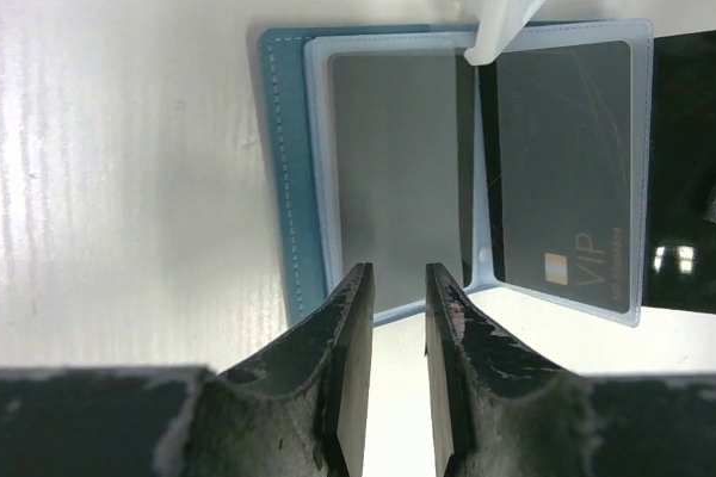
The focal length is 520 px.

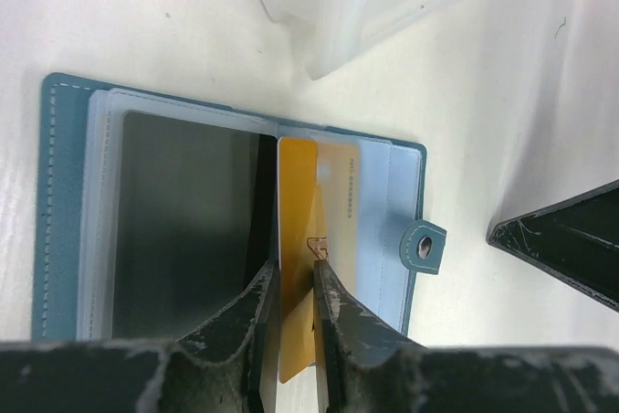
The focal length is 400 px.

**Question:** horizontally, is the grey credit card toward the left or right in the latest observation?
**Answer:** Left

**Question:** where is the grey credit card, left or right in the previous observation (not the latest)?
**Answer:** Right

